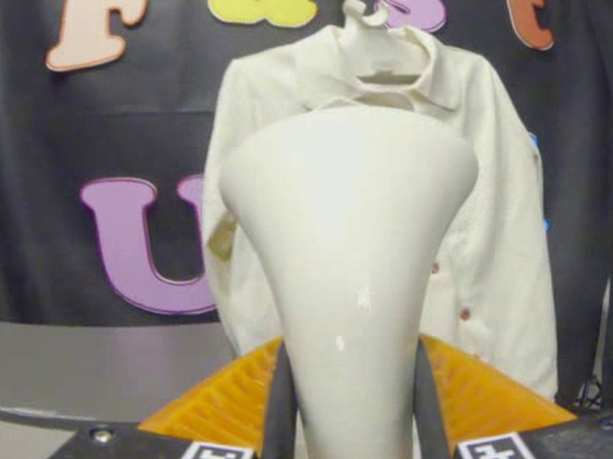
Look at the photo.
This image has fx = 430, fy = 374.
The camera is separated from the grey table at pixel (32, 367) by 34 centimetres.
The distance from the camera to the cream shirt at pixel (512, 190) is 51 centimetres.
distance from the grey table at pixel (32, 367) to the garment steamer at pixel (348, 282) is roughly 39 centimetres
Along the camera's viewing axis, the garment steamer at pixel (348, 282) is 13 centimetres out.
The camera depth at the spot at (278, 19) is 78 centimetres.
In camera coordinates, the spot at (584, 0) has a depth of 98 centimetres.
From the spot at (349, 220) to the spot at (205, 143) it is 69 centimetres.
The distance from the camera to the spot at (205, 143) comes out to 76 centimetres.
